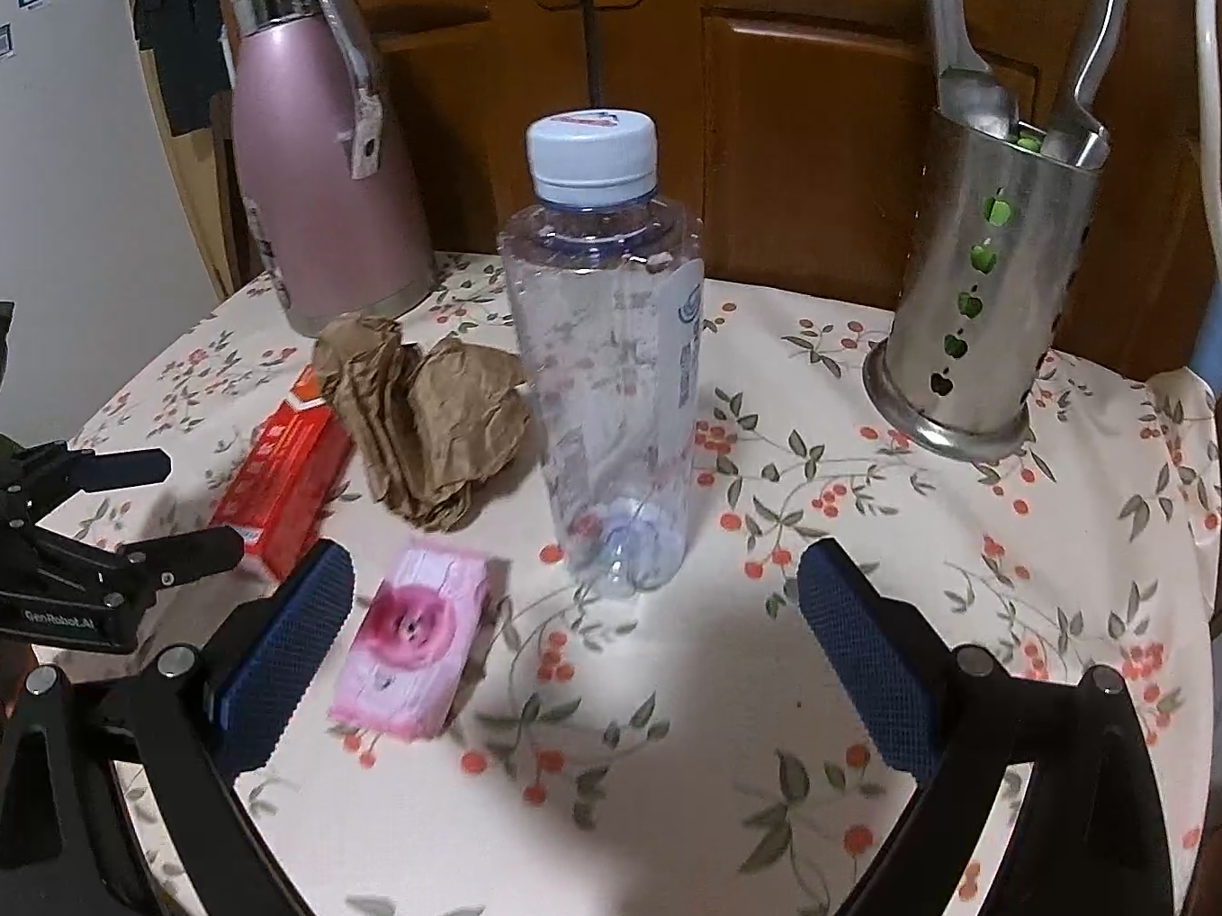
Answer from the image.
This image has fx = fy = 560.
**Question:** Does the small bottle measure wider than 4cm across?
A. No
B. Yes
**Answer:** B.

**Question:** Depth to the floral cloth, please.
A. 16.1cm
B. 9.3cm
**Answer:** A.

**Question:** distance from camera to the small bottle?
A. 23.6cm
B. 13.2cm
**Answer:** B.

**Question:** camera to the steel utensil holder distance pls
A. 9.6cm
B. 19.0cm
C. 4.8cm
**Answer:** B.

